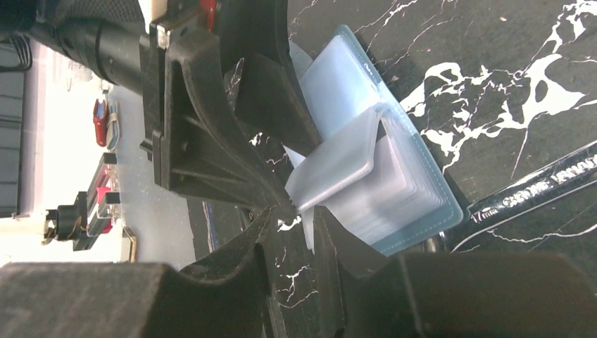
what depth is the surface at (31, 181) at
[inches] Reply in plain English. The surface at (31, 181) lies at roughly 73.7in from the camera.
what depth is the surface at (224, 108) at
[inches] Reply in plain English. The surface at (224, 108) lies at roughly 5.7in from the camera.
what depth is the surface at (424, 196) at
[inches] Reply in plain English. The surface at (424, 196) lies at roughly 6.5in from the camera.
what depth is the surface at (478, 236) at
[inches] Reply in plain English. The surface at (478, 236) lies at roughly 6.3in from the camera.
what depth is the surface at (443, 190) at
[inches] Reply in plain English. The surface at (443, 190) lies at roughly 6.7in from the camera.
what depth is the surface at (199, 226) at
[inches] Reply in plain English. The surface at (199, 226) lies at roughly 15.8in from the camera.
